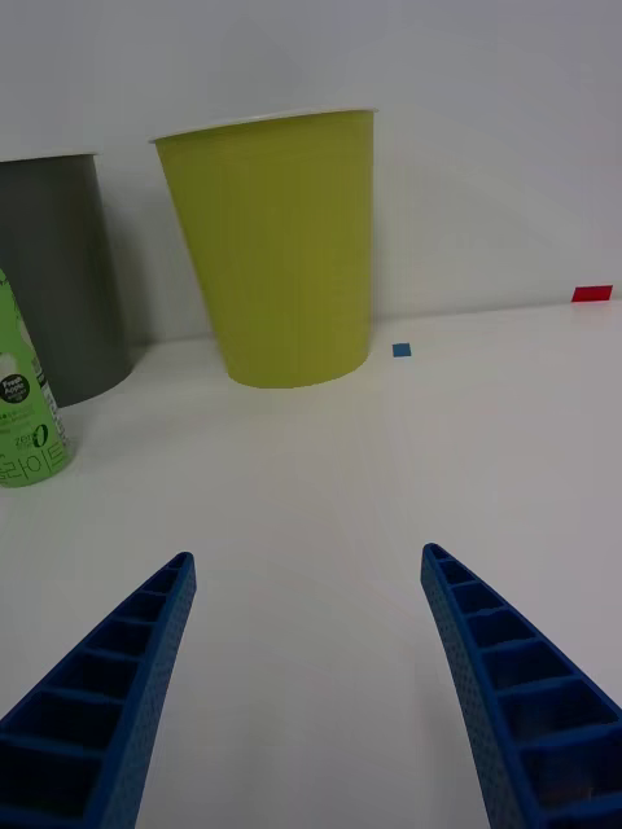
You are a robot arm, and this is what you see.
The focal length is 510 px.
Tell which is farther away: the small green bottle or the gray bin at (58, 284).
gray bin

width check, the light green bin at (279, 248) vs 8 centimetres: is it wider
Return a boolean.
True

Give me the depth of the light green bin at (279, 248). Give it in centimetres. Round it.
42

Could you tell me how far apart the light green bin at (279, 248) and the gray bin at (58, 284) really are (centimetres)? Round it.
22

